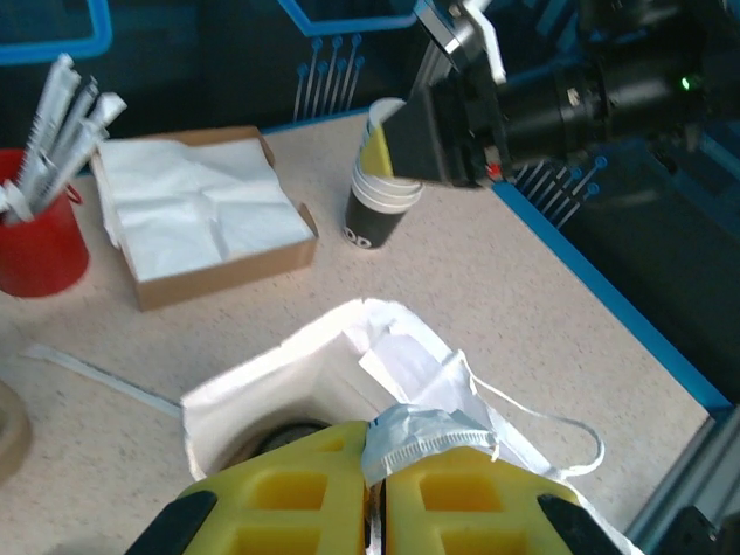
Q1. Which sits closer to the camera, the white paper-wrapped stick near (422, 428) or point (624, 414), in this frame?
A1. Between the white paper-wrapped stick near (422, 428) and point (624, 414), the one that comes first in depth is the white paper-wrapped stick near (422, 428).

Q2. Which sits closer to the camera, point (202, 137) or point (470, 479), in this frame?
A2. Between point (202, 137) and point (470, 479), the one that comes first in depth is point (470, 479).

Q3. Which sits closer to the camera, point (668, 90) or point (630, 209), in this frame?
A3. Between point (668, 90) and point (630, 209), the one that comes first in depth is point (668, 90).

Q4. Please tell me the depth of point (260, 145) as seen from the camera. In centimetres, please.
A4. The depth at point (260, 145) is 62.2 cm.

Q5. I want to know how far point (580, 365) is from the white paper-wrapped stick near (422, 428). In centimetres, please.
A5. The 3D distance between point (580, 365) and the white paper-wrapped stick near (422, 428) comes to 61.4 cm.

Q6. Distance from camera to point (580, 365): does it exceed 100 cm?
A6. No.

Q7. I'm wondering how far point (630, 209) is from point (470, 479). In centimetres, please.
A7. Taking depth into account, point (470, 479) and point (630, 209) are 72.8 cm apart.

